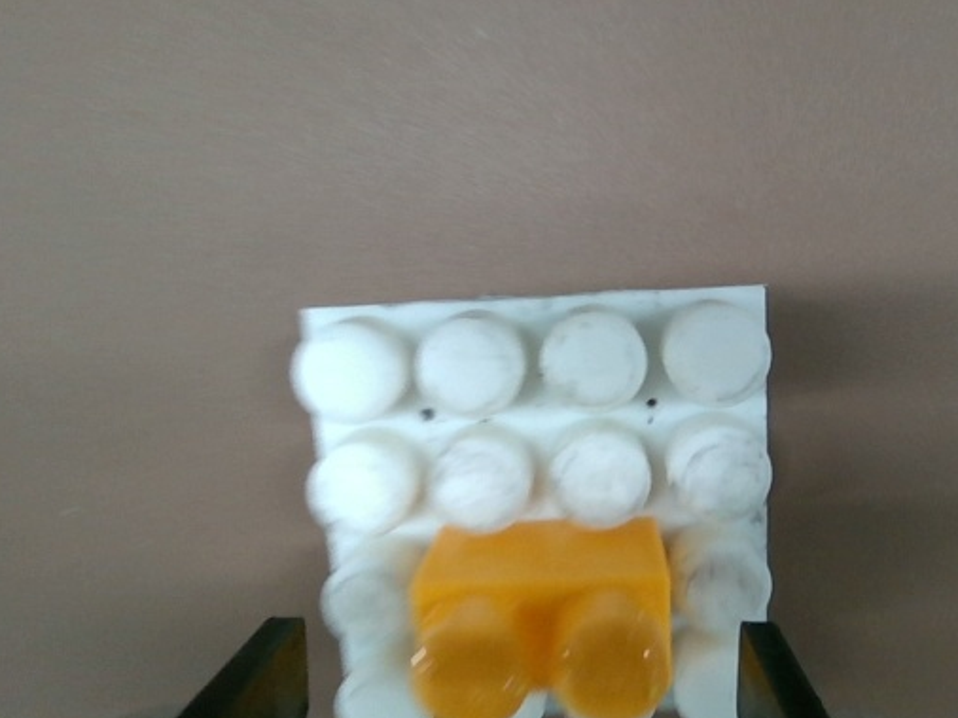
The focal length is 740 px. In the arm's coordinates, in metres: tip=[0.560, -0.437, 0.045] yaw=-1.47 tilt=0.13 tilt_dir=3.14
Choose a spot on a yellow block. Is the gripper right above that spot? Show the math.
Yellow block: pixel (555, 603)
Going straight down, the gripper lands at: (530, 605)
Error right in the picture ≈ 0.006 m
Error up in the picture ≈ -0.001 m
Picture right, in the arm's axes = (cos(yaw), sin(yaw)) = (cos(-1.47), sin(-1.47)) = (0.101, -0.995)
Picture up, in the arm's axes = (-sin(yaw), cos(yaw)) = (0.995, 0.101)
Move = error right · picture right + error up · picture up = 0.006 · (0.101, -0.995) + (-0.001) · (0.995, 0.101) = (0.000, -0.006) m
Goal = tip + move = (0.560, -0.437) + (0.000, -0.006) = (0.560, -0.443) m
Distance to move = √(0.000² + (-0.006)²) = 0.006 m
Lined up (within 0.02 m)? 0.006 < 0.02, so yes
